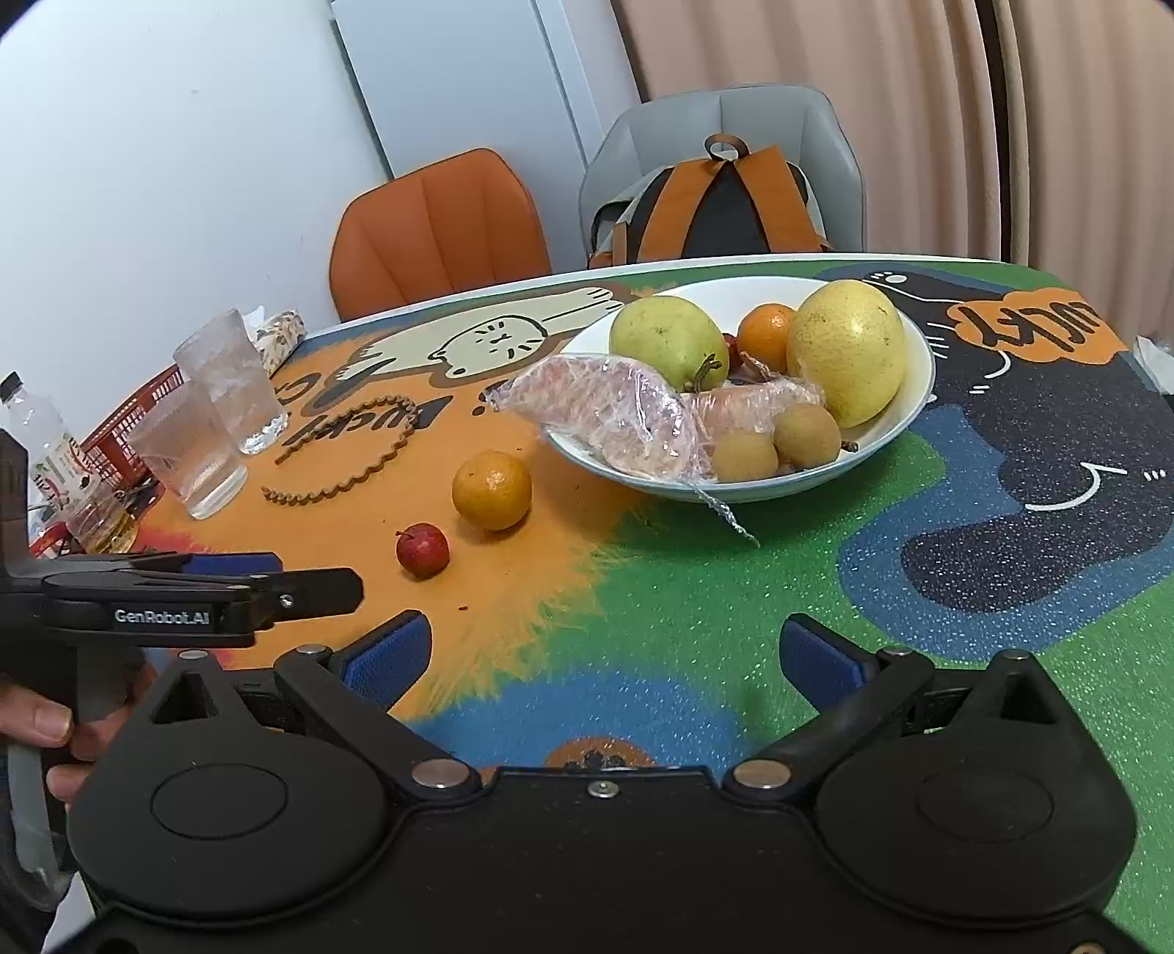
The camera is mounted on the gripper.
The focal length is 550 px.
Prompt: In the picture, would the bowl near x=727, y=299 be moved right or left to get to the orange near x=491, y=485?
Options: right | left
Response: left

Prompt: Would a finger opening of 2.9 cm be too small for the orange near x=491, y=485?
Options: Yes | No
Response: Yes

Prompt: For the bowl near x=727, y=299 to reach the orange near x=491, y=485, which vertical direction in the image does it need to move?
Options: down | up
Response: down

